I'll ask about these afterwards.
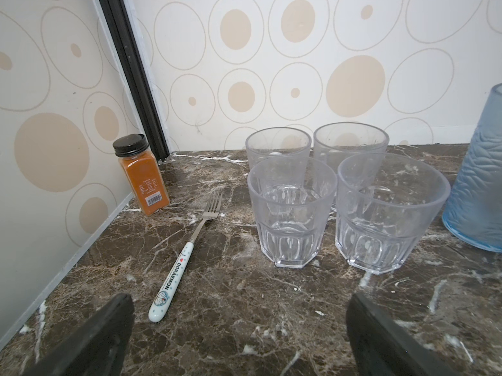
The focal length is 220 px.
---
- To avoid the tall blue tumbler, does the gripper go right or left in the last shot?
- left
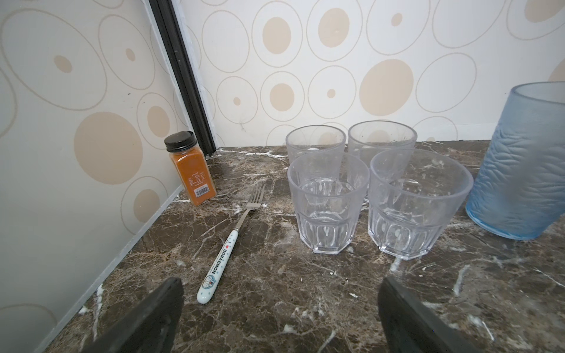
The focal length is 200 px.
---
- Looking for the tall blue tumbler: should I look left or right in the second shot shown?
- right
